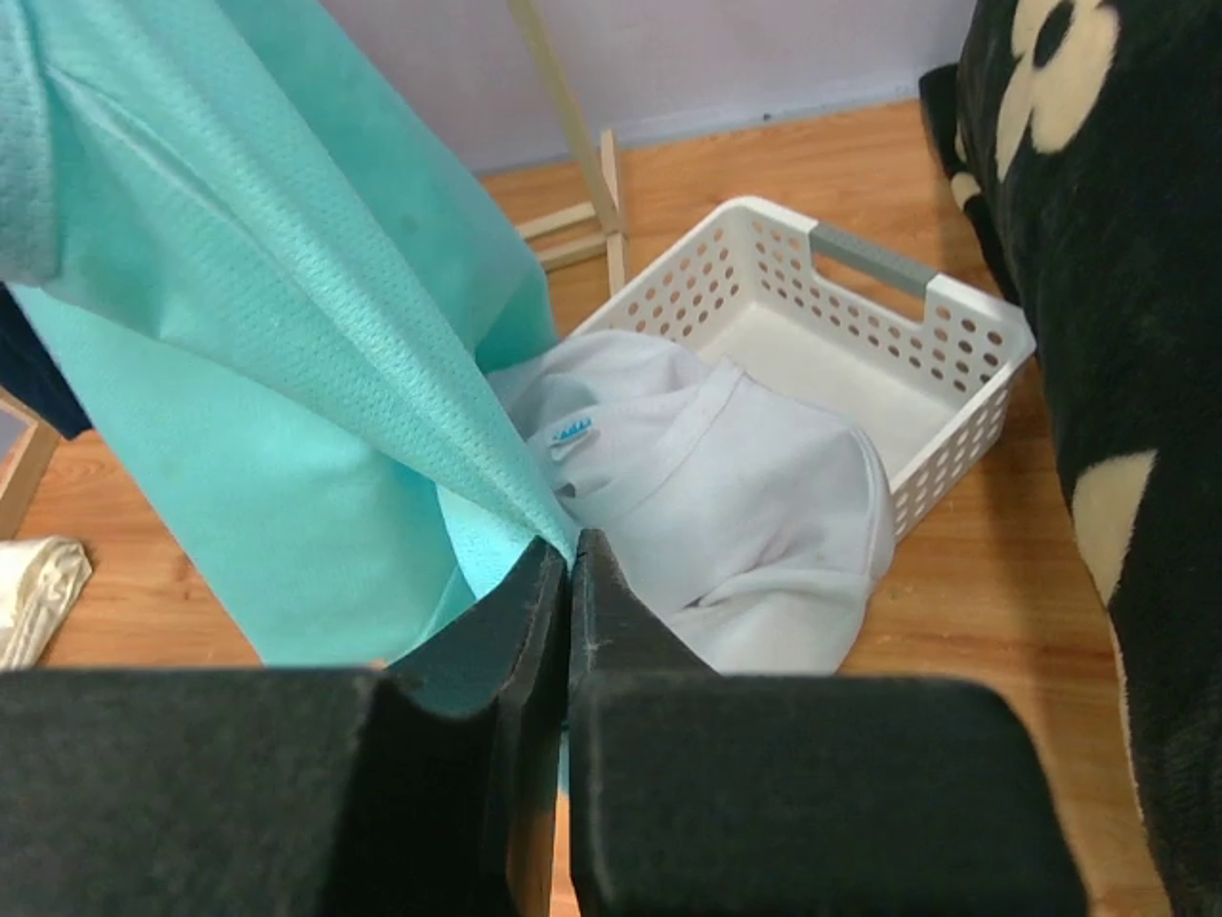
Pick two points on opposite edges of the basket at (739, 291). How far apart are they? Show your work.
True size ≈ 21.4 cm
Edge pixels: (677, 244), (991, 444)
Size in the image = √((991 − 677)² + (444 − 244)²) = 372 px
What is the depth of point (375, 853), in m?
0.04
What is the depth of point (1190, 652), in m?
0.20
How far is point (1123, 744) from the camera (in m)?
0.32
